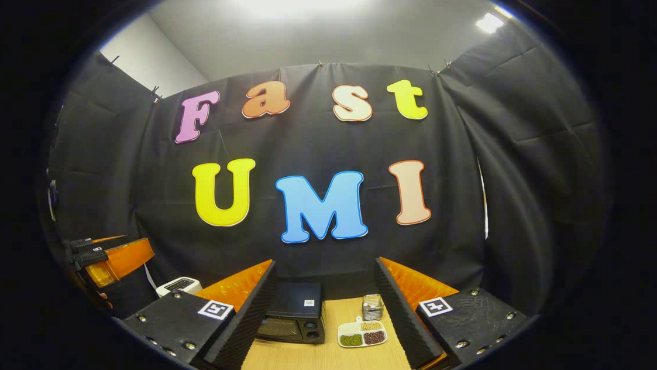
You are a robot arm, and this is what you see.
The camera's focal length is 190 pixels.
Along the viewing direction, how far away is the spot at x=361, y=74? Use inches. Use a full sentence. The range from the camera to the spot at x=361, y=74 is 33.4 in.
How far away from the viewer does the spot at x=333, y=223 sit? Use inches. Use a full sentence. The camera is separated from the spot at x=333, y=223 by 28.2 in.
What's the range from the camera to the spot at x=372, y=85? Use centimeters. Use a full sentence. From where the picture was taken, the spot at x=372, y=85 is about 83.1 cm away.
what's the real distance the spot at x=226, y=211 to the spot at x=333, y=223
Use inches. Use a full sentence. distance from the spot at x=226, y=211 to the spot at x=333, y=223 is roughly 17.4 in
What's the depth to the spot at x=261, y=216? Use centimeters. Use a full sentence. The depth of the spot at x=261, y=216 is 70.2 cm.
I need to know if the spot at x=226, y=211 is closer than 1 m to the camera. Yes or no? Yes.
